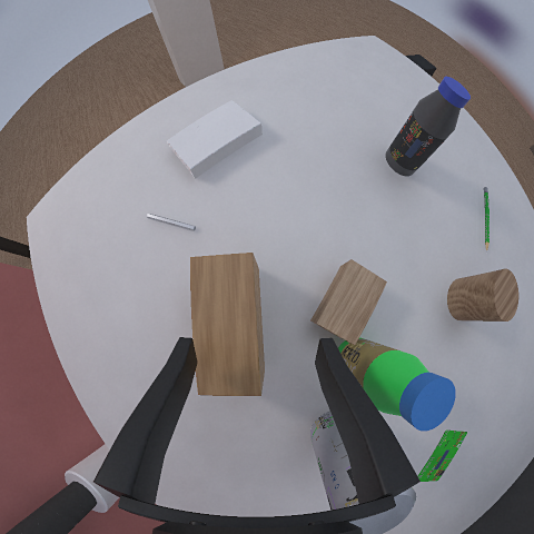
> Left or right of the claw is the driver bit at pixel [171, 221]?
left
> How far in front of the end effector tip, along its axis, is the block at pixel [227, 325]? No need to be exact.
roughly 1in
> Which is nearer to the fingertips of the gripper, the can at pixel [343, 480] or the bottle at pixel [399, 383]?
the bottle
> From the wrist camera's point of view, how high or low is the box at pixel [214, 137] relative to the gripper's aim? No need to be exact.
up 6in
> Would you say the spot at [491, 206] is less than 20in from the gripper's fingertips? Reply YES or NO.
YES
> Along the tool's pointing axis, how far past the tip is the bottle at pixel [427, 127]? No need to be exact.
roughly 4in
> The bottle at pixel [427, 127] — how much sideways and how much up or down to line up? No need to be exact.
right 6in, up 6in
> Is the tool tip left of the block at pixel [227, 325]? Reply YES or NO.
NO
